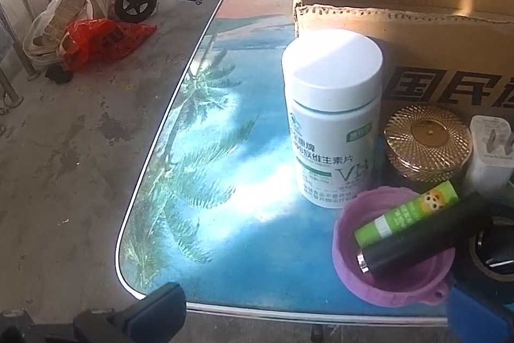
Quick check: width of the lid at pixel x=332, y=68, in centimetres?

5.0 cm.

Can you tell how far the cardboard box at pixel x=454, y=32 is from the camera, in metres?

0.223 m.

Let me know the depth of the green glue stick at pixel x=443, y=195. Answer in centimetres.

23.1 cm.

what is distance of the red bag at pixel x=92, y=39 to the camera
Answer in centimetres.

110.1 cm.

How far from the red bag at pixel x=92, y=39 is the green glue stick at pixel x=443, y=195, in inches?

50.7 in.

